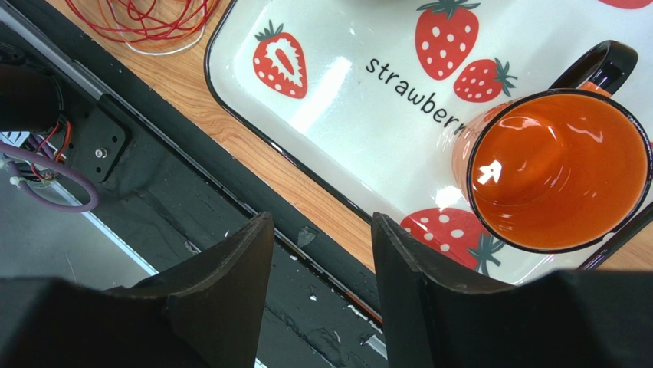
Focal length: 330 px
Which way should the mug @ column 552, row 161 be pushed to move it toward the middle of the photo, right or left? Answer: left
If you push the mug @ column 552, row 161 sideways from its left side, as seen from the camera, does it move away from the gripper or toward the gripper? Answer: away from the gripper
